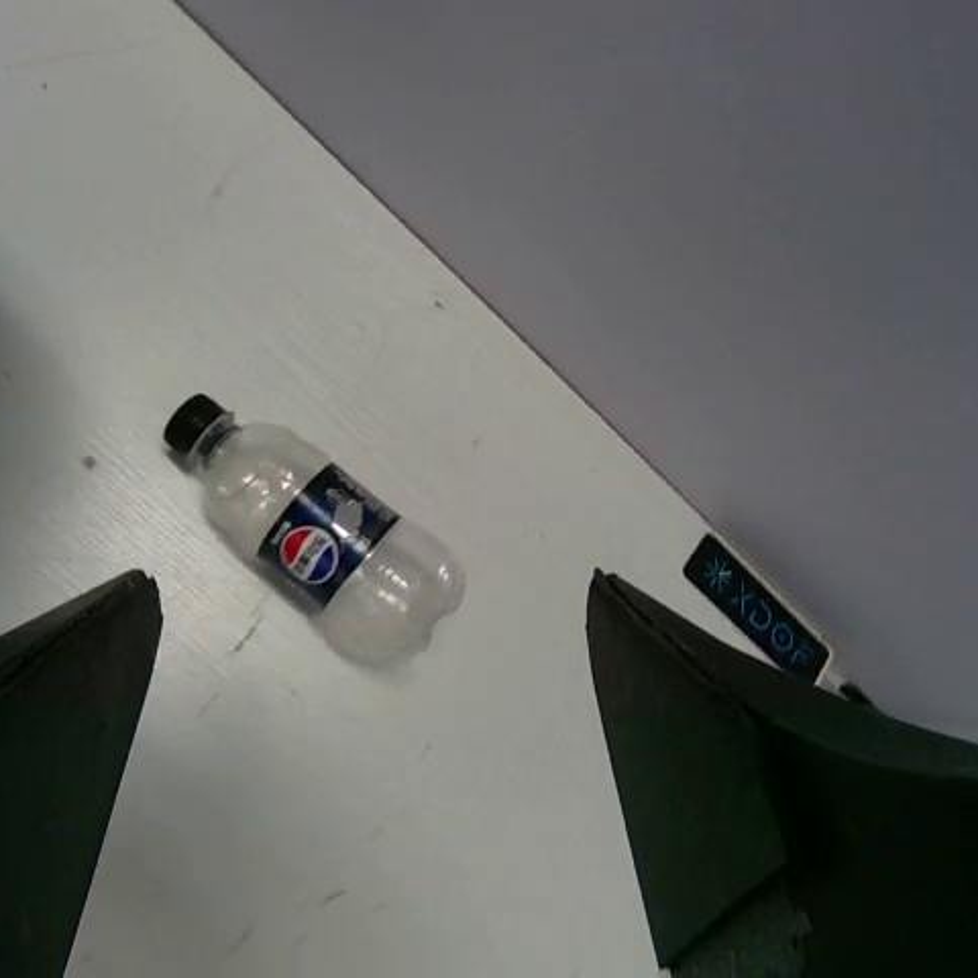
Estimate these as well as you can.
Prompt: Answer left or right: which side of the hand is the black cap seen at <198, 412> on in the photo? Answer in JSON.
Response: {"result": "left"}

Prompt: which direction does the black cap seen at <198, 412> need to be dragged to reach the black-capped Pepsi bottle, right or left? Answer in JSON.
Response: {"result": "right"}

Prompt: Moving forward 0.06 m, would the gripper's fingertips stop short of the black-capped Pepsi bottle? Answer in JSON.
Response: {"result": true}

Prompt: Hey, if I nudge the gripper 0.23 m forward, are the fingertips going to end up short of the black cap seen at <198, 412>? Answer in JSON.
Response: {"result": false}

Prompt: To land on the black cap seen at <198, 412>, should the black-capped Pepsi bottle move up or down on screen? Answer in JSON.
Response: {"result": "up"}

